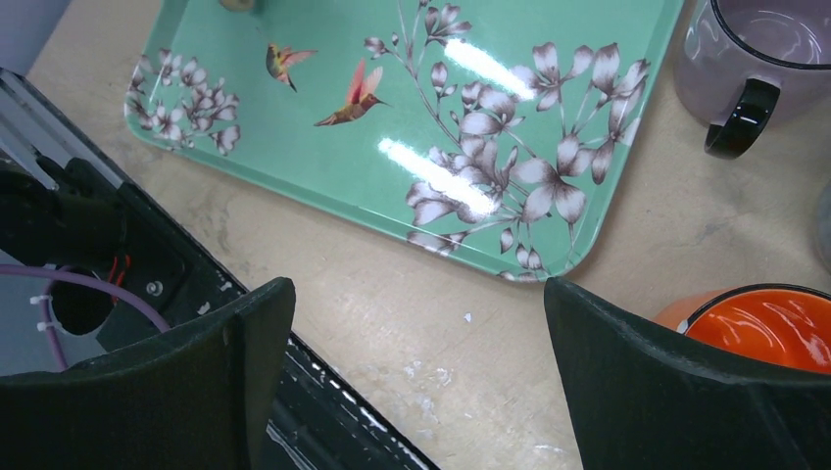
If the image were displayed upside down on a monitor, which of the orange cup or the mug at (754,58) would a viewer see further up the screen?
The orange cup.
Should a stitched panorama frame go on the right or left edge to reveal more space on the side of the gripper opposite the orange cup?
Left.
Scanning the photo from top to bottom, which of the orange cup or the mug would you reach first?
The mug.
